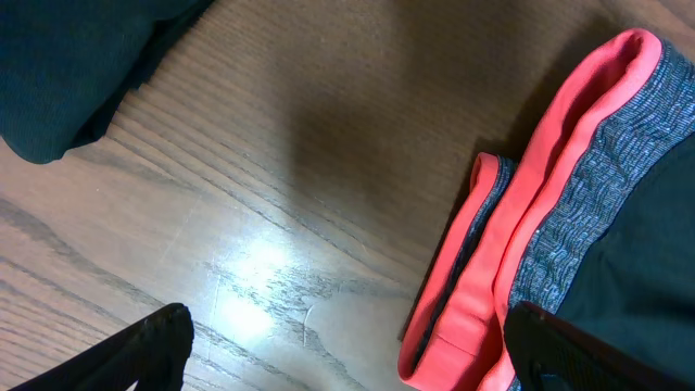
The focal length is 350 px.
[request] How far across, left or right, is the black fabric near column 83, row 47 from the jaws?
[reply] Left 10.9 cm.
[request] Per the end effector's camera, does it need to go up or down to point at the black fabric near column 83, row 47?
[reply] Up.
[request] Range to the black fabric near column 83, row 47?
[reply] 14.4 cm.
